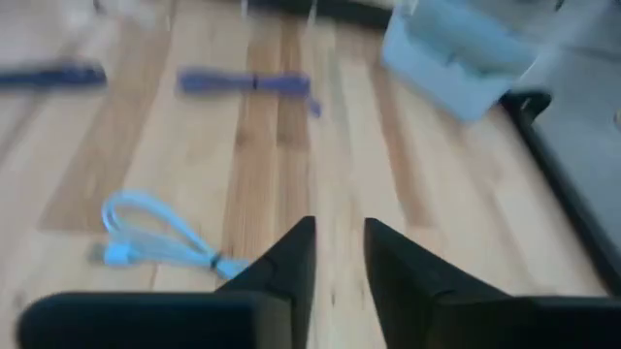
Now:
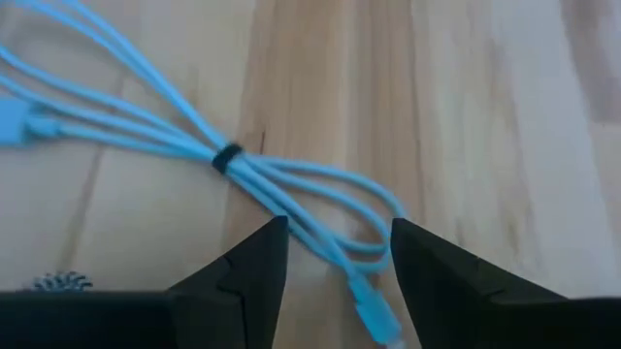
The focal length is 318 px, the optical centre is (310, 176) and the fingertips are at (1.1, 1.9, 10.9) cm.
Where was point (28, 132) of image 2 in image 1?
[129, 257]
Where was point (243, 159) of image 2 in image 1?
[223, 260]
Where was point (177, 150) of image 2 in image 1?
[192, 261]
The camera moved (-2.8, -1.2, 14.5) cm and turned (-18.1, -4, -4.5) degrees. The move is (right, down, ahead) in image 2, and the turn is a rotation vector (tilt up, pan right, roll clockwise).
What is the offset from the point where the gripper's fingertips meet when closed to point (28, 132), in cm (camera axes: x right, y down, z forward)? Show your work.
Same point in image 1: (129, 257)
Lens distortion: small
Without the rotation = (129, 257) rotated by (18.1, 4, 4.5) degrees = (159, 141)
Parallax in x = 159 − 28 = 131 px
Pixels from centre = 159 − 310 = -151 px
Depth = (focal length × move right − pixels from centre × move ahead) / parallax = (318 × (-2.8) − (-151) × 14.5) / 131 = (-890.4 − (-2189.5)) / 131 = 1299.1 / 131 = 9.9 cm
Right of the camera = (x − centre x) × depth / focal length = (28 − 310) × 9.9 / 318 = -8.8 cm
Down from the camera = (y − centre y) × depth / focal length = (132 − 176) × 9.9 / 318 = -1.4 cm
From the fingertips = (right, down, depth) − fingertips = (-8.8, -1.4, 9.9) − (1.1, 1.9, 10.9) = (-9.9, -3.3, -1.0) cm
Between the fingers? no
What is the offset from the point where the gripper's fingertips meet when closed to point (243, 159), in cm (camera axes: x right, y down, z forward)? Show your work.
Same point in image 1: (223, 260)
Lens distortion: small
Without the rotation = (223, 260) rotated by (18.1, 4, 4.5) degrees = (247, 151)
Parallax in y = 151 − 159 = -8 px, too small to triangulate
Depth by eye ≈ 11.2 cm
Right of the camera = (x − centre x) × depth / focal length = (243 − 310) × 11.2 / 318 = -2.4 cm
Down from the camera = (y − centre y) × depth / focal length = (159 − 176) × 11.2 / 318 = -0.6 cm
From the fingertips = (right, down, depth) − fingertips = (-2.4, -0.6, 11.2) − (1.1, 1.9, 10.9) = (-3.5, -2.5, 0.3) cm
Between the fingers? no
